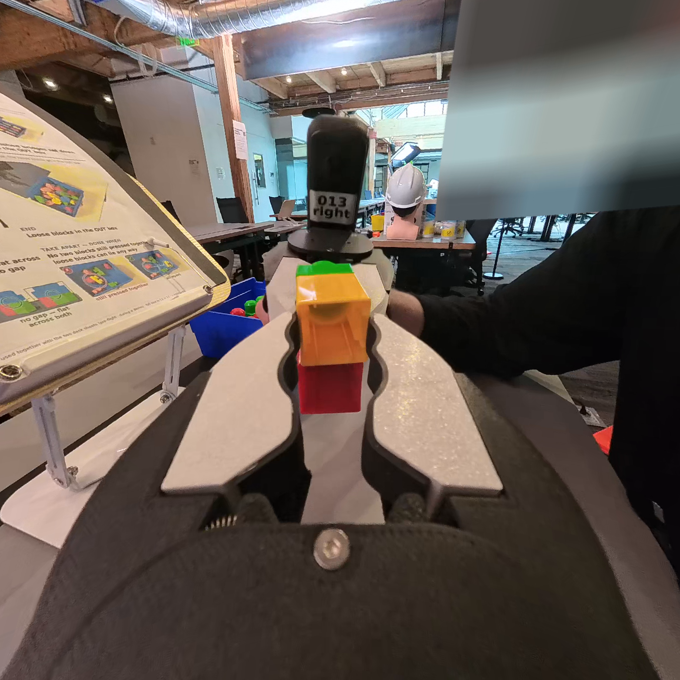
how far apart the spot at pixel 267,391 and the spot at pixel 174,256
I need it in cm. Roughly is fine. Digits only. 36
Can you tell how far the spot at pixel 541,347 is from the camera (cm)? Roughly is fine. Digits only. 39
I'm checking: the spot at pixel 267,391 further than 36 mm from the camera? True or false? true
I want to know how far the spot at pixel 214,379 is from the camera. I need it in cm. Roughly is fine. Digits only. 9
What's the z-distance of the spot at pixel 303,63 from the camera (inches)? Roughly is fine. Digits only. 146
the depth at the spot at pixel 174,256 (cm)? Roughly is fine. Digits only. 37
